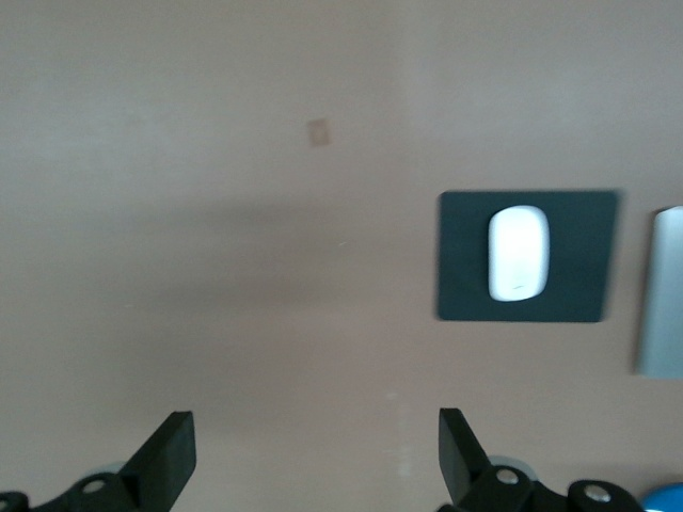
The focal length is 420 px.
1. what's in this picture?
a white computer mouse sits on a dark mouse pad on a pale surface, with a greyish object and a bit of something blue at the right edge and black gripper fingers at the bottom.
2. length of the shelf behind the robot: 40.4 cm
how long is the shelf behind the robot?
40.4 cm
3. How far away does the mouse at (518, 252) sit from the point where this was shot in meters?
0.485 meters
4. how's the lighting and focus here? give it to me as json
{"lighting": "soft and somewhat dim, with faint shadows and reflections on the surface", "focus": "slightly soft but objects are easy to make out"}
